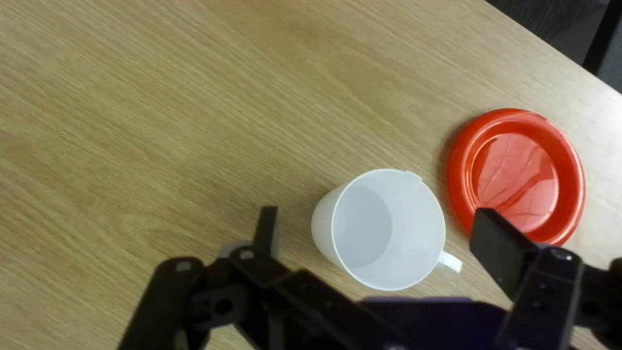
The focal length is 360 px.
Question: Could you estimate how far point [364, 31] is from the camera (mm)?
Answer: about 318 millimetres

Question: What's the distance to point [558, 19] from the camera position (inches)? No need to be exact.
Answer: about 50 inches

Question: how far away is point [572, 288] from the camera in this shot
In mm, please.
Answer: about 91 millimetres

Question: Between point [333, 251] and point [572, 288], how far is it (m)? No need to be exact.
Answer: about 0.13 metres

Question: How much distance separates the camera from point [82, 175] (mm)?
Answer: about 259 millimetres

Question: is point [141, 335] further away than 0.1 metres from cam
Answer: no

